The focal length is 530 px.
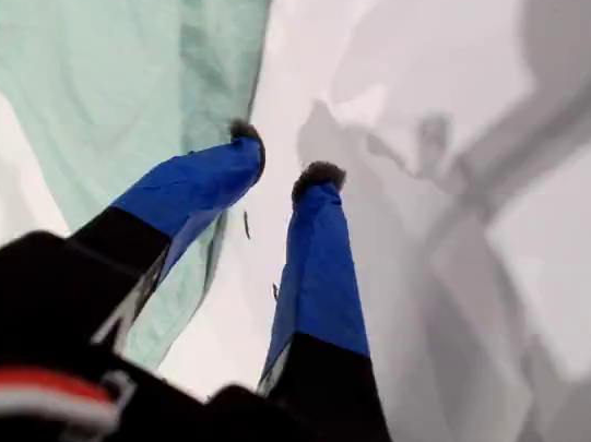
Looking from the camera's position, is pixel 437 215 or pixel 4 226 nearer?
pixel 437 215

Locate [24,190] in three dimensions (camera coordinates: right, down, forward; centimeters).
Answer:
(-18.4, -2.1, 36.7)

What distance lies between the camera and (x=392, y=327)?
0.640 feet

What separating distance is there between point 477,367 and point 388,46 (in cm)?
10.8

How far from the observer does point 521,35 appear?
14.4 centimetres

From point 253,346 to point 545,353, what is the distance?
12.4cm

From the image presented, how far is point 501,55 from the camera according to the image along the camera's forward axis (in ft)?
0.49

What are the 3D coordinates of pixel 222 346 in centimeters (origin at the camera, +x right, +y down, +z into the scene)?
(-3.5, 6.0, 25.4)

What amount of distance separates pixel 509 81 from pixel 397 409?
0.12m

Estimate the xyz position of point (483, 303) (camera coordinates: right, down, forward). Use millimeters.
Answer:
(60, 27, 172)

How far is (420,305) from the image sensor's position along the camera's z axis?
187 millimetres

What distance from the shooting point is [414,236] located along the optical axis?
18.3 centimetres

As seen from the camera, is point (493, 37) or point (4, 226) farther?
point (4, 226)

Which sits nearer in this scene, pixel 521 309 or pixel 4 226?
pixel 521 309

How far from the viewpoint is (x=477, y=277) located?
172mm

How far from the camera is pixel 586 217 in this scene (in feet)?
0.47

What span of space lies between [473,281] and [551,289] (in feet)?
0.08

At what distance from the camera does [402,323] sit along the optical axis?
19.2 cm

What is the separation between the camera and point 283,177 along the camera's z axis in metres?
0.21

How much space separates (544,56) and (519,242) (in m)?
0.05

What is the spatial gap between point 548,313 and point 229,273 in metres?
0.14
